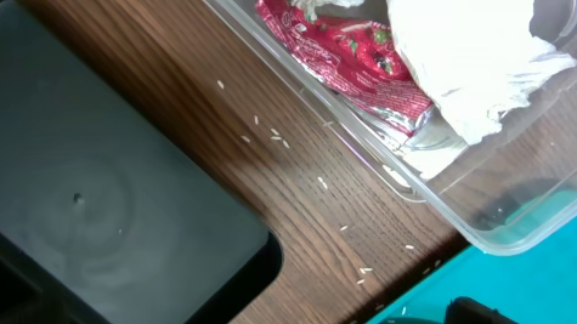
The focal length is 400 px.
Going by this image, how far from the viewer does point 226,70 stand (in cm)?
27.0

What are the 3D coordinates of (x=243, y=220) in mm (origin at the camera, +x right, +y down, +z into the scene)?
(-34, 43, 289)

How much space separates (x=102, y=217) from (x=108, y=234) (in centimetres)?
1.4

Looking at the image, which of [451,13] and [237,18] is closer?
[451,13]

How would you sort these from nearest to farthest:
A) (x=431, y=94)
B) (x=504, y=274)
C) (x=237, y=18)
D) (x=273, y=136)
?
(x=431, y=94) < (x=237, y=18) < (x=273, y=136) < (x=504, y=274)

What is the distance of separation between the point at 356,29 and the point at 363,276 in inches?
6.97

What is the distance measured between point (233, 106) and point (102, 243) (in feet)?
0.47

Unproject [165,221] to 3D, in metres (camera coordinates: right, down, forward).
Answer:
(-0.092, 0.044, 0.287)

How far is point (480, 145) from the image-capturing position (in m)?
0.28

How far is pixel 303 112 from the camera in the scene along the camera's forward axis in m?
0.28

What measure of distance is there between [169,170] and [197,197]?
2.8 centimetres

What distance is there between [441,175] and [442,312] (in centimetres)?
10.8

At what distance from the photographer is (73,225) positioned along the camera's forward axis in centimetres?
28.4

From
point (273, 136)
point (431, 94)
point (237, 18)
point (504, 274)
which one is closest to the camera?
point (431, 94)

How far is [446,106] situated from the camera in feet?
0.77

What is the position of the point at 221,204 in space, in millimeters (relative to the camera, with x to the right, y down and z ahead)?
(-49, 31, 286)

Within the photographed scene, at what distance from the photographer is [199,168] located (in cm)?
28.0

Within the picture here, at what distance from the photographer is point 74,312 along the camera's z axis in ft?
0.98

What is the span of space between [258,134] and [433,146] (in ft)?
0.39

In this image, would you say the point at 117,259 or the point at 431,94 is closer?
the point at 431,94

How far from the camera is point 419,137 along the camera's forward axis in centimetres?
26.8

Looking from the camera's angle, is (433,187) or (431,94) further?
(433,187)

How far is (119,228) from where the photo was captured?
286 mm
